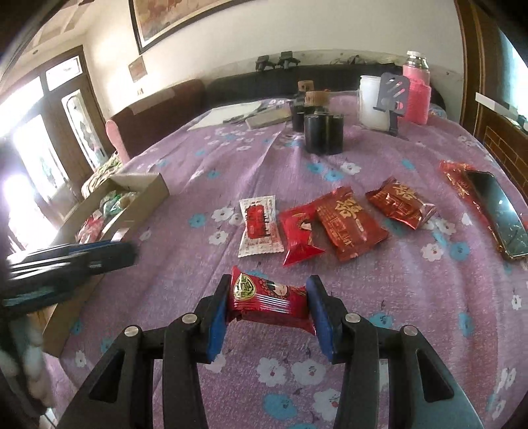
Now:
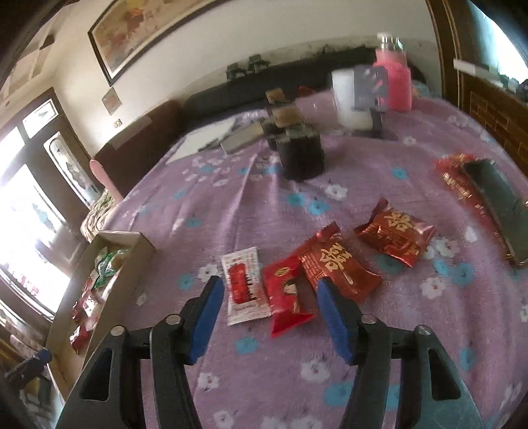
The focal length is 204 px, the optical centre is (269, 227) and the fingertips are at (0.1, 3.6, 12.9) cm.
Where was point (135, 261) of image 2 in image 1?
[147, 199]
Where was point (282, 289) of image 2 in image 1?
[298, 226]
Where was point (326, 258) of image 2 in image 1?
[341, 207]
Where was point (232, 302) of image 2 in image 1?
[246, 236]
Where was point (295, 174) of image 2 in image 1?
[316, 148]
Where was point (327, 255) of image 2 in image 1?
[342, 205]
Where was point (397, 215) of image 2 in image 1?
[404, 187]
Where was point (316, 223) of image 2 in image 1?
[331, 186]
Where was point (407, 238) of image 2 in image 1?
[412, 205]
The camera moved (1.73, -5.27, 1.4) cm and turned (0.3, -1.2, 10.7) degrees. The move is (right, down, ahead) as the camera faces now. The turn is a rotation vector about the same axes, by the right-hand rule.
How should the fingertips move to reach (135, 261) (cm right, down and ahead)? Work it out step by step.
In image 1: (147, 199)
Lens distortion: too large to triangulate
Estimated depth ≈ 22.7 cm
Right of the camera ≈ -17.9 cm
Down from the camera ≈ 4.6 cm
From the fingertips = (right, down, depth) - fingertips = (-17.9, 4.6, 22.7) - (0.1, 3.6, 12.9) = (-18.0, 1.0, 9.8) cm
Would closing now pinch that exact spot? no
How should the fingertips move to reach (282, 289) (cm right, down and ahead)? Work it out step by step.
In image 1: (298, 226)
Lens distortion: small
Corrected for the turn = (298, 226) rotated by (-0.3, 1.2, -10.7) degrees = (302, 221)
Shift in y = 221 - 289 = -68 px
Pixels from centre = 221 - 227 = -6 px
Depth = (focal length × move down - pixels from centre × move ahead) / shift = (204 × (-5.27) - (-6) × 1.4) / (-68) = (-1075.08 - (-8.4)) / (-68) = -1066.68 / (-68) = 15.7 cm
Right of the camera ≈ 1.0 cm
Down from the camera ≈ 5.0 cm
From the fingertips = (right, down, depth) - fingertips = (1.0, 5.0, 15.7) - (0.1, 3.6, 12.9) = (0.9, 1.4, 2.8) cm
Would closing now pinch that exact spot? no
